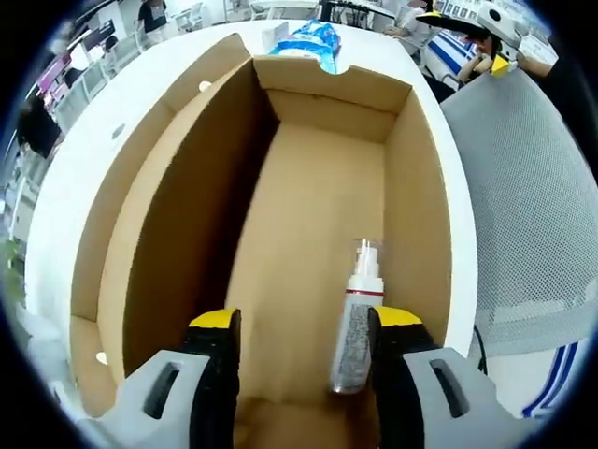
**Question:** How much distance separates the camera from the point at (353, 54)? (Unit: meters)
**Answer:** About 0.316 meters.

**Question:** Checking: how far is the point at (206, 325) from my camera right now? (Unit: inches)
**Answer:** About 3.2 inches.

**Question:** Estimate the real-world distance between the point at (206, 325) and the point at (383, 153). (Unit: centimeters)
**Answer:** About 22.5 centimeters.

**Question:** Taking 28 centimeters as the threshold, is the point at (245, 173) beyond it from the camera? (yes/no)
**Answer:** No.

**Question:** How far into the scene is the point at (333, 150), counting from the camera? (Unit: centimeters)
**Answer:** About 20.0 centimeters.

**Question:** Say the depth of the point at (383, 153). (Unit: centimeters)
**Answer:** About 20.2 centimeters.

